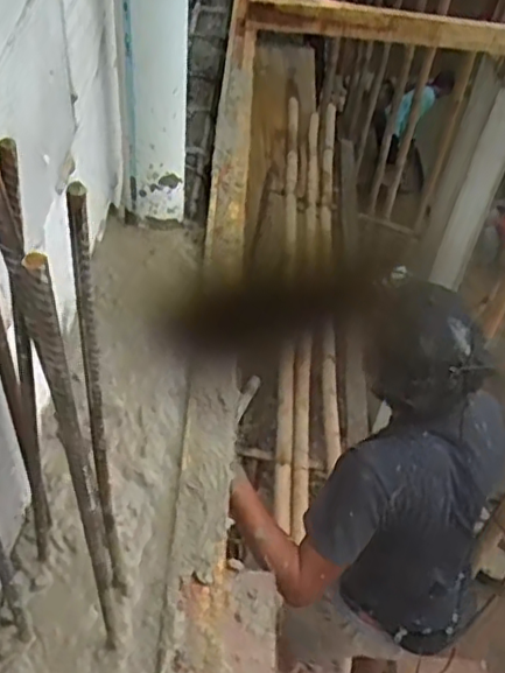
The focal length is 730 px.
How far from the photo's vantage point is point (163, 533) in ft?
2.38

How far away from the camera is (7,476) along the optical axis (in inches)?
25.34

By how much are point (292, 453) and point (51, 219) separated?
2164 mm

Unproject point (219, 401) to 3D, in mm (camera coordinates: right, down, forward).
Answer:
(-36, 72, 813)

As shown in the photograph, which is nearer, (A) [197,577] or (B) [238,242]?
(A) [197,577]

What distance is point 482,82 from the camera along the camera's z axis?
2600mm

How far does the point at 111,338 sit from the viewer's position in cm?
88.1

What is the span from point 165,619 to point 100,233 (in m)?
0.51

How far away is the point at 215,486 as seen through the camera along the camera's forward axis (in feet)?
2.47

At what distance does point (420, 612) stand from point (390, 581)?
86 mm

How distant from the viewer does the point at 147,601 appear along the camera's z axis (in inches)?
26.95

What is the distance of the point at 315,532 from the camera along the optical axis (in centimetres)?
134.4

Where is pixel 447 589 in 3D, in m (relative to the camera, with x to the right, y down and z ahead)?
(0.402, 0.523, 1.537)

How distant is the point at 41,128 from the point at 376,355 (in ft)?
2.55

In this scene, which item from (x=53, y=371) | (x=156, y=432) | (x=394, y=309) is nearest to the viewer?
(x=53, y=371)

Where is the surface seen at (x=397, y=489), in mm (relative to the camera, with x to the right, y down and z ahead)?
(253, 268, 1296)

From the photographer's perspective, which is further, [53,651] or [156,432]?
[156,432]

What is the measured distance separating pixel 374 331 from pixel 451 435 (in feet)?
0.86

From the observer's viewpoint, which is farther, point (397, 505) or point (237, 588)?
point (397, 505)

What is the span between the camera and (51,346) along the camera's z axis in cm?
34.5

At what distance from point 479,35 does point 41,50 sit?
0.92 meters

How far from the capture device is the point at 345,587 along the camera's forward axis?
60.71 inches

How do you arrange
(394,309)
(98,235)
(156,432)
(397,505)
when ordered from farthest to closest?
(397,505)
(394,309)
(98,235)
(156,432)
